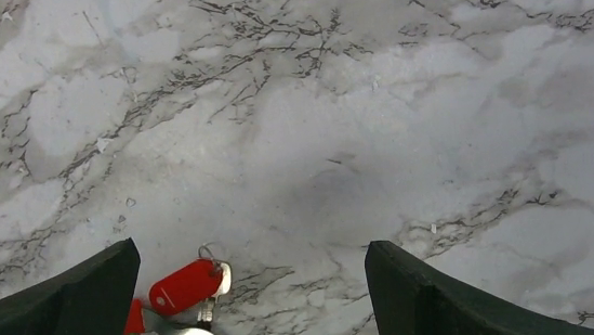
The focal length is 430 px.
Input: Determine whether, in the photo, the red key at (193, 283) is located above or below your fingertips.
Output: below
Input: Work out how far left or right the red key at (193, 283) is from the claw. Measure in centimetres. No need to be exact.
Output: 4 to the left
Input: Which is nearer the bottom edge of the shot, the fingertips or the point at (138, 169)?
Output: the fingertips
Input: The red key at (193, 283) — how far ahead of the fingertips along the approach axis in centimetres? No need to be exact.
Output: 4
